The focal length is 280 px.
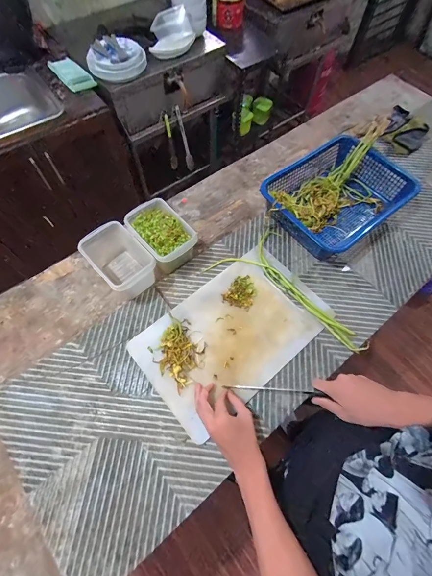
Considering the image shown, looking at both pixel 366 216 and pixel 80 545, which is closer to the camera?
pixel 80 545

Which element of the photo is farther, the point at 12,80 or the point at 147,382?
the point at 12,80

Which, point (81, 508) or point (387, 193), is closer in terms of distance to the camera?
point (81, 508)

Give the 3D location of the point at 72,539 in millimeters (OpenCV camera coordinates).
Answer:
(-237, 416, 469)

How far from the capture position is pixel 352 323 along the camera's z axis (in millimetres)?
632

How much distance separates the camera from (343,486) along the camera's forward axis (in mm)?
384

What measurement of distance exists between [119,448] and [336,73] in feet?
8.06

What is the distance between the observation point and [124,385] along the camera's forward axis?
1.874 feet

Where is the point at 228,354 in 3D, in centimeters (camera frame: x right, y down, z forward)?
(2.5, 13.9, 59.6)

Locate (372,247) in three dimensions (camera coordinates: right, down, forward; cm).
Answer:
(39.3, -10.2, 71.7)

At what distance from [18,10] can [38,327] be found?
1.29 meters

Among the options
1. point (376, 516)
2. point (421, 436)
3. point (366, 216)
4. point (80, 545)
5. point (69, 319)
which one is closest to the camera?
point (376, 516)

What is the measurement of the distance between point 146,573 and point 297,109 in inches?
103.91

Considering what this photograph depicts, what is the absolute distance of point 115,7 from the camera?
1364 millimetres

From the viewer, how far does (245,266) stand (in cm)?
68.1

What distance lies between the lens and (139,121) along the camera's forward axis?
1.23m

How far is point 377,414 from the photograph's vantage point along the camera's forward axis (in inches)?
17.58

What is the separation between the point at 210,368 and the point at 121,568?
0.34 metres

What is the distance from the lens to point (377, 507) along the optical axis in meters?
0.34

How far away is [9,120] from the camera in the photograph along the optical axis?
1320 millimetres

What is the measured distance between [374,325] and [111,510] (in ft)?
2.06

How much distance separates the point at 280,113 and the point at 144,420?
2078mm

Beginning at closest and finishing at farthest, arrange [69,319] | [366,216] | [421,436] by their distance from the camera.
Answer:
[421,436]
[69,319]
[366,216]
